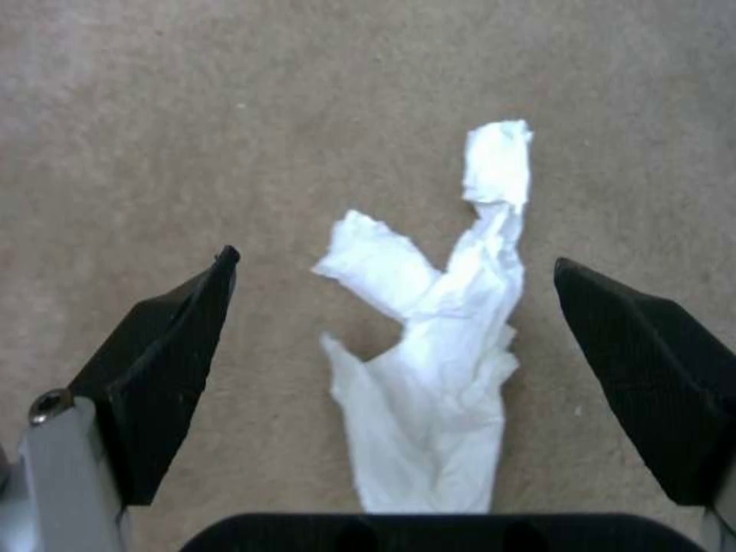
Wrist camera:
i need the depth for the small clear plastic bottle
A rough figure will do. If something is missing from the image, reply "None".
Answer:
None
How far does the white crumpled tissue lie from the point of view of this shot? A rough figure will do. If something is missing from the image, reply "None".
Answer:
Approximately 0.20 metres.
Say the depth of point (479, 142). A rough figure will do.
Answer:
Looks like 0.22 metres.
